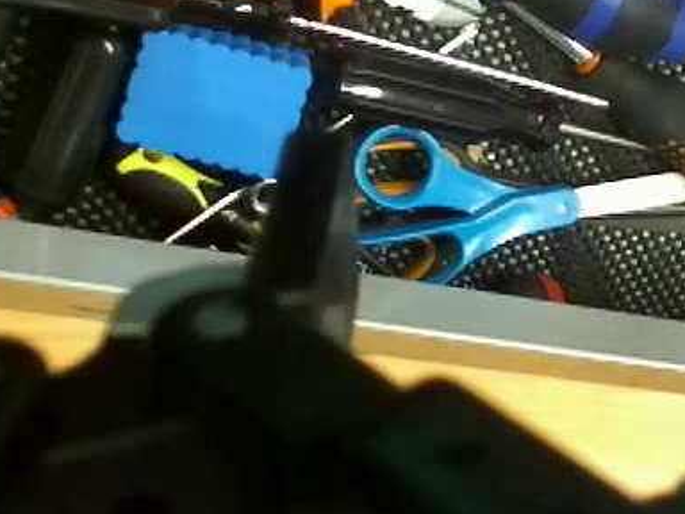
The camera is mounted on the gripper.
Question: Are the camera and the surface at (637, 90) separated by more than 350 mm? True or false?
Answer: True

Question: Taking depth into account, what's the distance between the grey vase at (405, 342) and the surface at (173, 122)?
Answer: No grey vase visible

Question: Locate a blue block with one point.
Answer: (216, 100)

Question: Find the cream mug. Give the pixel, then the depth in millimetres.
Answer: Cream mug not found

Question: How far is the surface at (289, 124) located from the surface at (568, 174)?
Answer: 128 mm

